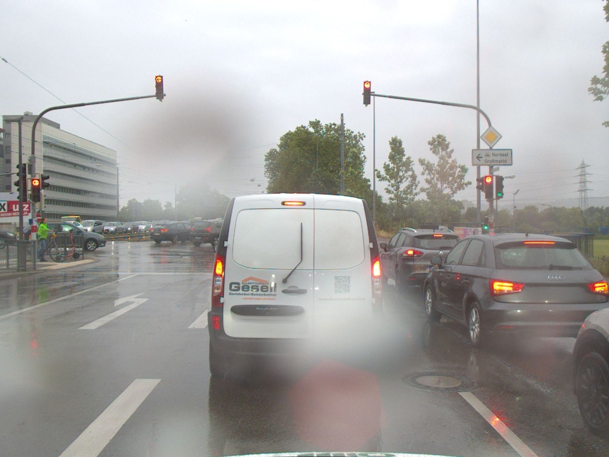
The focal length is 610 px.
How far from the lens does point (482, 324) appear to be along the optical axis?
768 centimetres

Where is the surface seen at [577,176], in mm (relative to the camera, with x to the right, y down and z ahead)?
(9952, -1820, 22189)

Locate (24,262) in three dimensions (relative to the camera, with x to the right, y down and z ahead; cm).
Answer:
(-882, 102, 1949)

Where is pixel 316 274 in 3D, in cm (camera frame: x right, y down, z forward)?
(11, 41, 577)

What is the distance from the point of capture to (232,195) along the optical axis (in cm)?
593

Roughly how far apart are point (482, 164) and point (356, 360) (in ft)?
61.4

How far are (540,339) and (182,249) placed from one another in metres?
4.30

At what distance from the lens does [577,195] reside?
877 inches

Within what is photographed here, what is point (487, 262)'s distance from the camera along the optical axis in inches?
305

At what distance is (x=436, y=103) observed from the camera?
2322 centimetres

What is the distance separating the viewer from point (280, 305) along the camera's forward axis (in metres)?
5.71

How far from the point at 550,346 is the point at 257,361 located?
11.8 ft

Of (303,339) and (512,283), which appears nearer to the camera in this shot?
(303,339)

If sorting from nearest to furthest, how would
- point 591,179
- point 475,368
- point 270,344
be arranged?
point 270,344 → point 475,368 → point 591,179

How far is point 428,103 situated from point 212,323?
759 inches

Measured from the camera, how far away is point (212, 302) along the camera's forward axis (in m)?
5.76

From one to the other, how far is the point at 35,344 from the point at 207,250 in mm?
19393

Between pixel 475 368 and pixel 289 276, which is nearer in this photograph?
pixel 289 276

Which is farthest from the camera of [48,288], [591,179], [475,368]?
[48,288]

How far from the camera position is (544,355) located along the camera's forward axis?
7.15 metres

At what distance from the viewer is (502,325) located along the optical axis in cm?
718

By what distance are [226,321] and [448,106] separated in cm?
1913

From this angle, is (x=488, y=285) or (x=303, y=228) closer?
(x=303, y=228)
